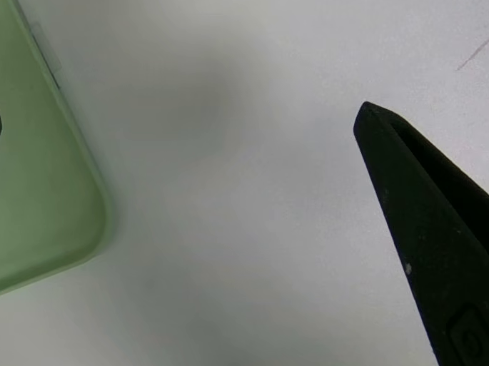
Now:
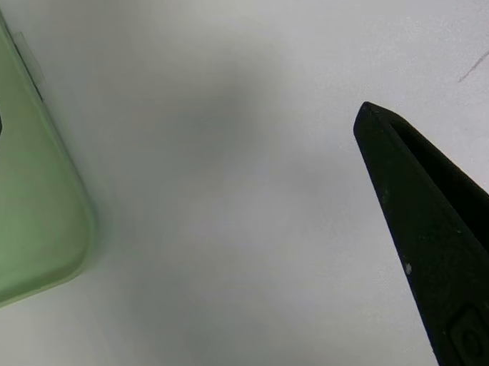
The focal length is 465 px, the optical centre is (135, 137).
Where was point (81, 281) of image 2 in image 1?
[95, 263]
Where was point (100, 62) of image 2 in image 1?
[115, 51]
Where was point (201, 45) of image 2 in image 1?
[214, 35]
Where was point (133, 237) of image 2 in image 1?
[146, 221]
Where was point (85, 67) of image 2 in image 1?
[100, 56]
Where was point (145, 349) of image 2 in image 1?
[156, 328]
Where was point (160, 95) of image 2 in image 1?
[173, 84]
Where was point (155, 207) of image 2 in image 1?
[167, 191]
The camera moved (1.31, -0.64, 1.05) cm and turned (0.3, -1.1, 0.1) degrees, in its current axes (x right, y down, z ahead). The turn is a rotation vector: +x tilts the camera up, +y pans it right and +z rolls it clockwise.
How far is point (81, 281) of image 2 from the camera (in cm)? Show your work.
Match in image 1: (95, 263)
Lens distortion: small
Corrected for the turn = (95, 263) rotated by (-0.3, 1.1, -0.1) degrees = (104, 265)
Parallax in x = 104 - 81 = 23 px
Pixels from centre = 104 - 135 = -31 px
Depth = (focal length * move right - pixels from centre * move ahead) / parallax = (465 * 1.31 - (-31) * 1.05) / 23 = (609.15 - (-32.55)) / 23 = 641.7 / 23 = 27.9 cm
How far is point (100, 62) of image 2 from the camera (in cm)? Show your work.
Match in image 1: (115, 51)
Lens distortion: small
Corrected for the turn = (115, 51) rotated by (-0.3, 1.1, -0.1) degrees = (124, 54)
Parallax in x = 124 - 100 = 24 px
Pixels from centre = 124 - 135 = -11 px
Depth = (focal length * move right - pixels from centre * move ahead) / parallax = (465 * 1.31 - (-11) * 1.05) / 24 = (609.15 - (-11.55)) / 24 = 620.7 / 24 = 25.9 cm
